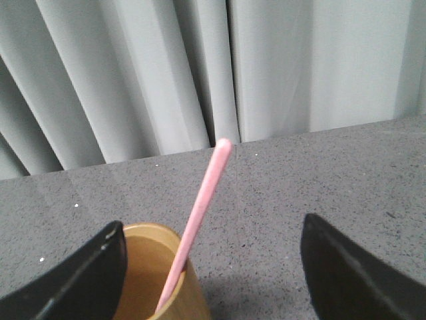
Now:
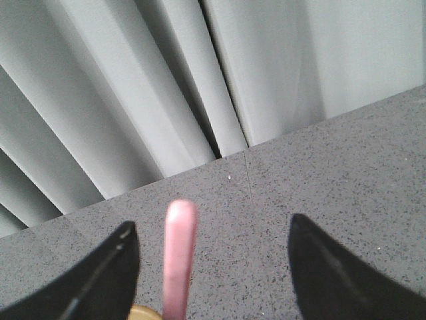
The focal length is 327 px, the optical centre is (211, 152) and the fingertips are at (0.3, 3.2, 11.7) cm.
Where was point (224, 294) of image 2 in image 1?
[202, 250]
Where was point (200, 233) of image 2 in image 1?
[189, 203]
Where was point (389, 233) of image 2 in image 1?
[338, 224]
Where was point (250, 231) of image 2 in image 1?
[231, 207]
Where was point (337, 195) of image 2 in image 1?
[305, 191]
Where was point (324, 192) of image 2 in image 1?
[295, 188]
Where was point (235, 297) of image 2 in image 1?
[211, 253]
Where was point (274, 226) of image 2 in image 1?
[251, 207]
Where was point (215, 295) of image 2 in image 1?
[195, 250]
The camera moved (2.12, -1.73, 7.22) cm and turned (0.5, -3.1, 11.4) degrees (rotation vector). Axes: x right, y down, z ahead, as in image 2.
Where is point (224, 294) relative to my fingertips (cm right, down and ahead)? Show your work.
In image 1: (202, 250)
Lens distortion: small
With the camera's turn undone = (202, 250) rotated by (-0.5, 3.1, -11.4) degrees = (239, 251)
Disparity in y = 251 - 294 = -43 px
Pixels from centre = 251 - 152 = 99 px
Depth = (focal length * move down - pixels from centre * move ahead) / disparity = (327 * (-1.73) - 99 * 7.22) / (-43) = (-565.71 - 714.78) / (-43) = -1280.49 / (-43) = 29.8 cm
Right of the camera = (x - centre x) * depth / focal length = (224 - 211) * 29.8 / 327 = 1.2 cm
Down from the camera = (y - centre y) * depth / focal length = (294 - 152) * 29.8 / 327 = 12.9 cm
Offset = (right, down, depth) - fingertips = (1.2, 12.9, 29.8) - (0.3, 3.2, 11.7) = (0.9, 9.7, 18.1) cm
Between the fingers? no
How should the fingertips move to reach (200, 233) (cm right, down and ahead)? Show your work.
In image 1: (189, 203)
Lens distortion: small
With the camera's turn undone = (189, 203) rotated by (-0.5, 3.1, -11.4) degrees = (217, 207)
Disparity in y = 207 - 233 = -26 px
Pixels from centre = 207 - 152 = 55 px
Depth = (focal length * move down - pixels from centre * move ahead) / disparity = (327 * (-1.73) - 55 * 7.22) / (-26) = (-565.71 - 397.1) / (-26) = -962.81 / (-26) = 37.0 cm
Right of the camera = (x - centre x) * depth / focal length = (200 - 211) * 37.0 / 327 = -1.2 cm
Down from the camera = (y - centre y) * depth / focal length = (233 - 152) * 37.0 / 327 = 9.2 cm
Offset = (right, down, depth) - fingertips = (-1.2, 9.2, 37.0) - (0.3, 3.2, 11.7) = (-1.5, 6.0, 25.3) cm
Between the fingers? no
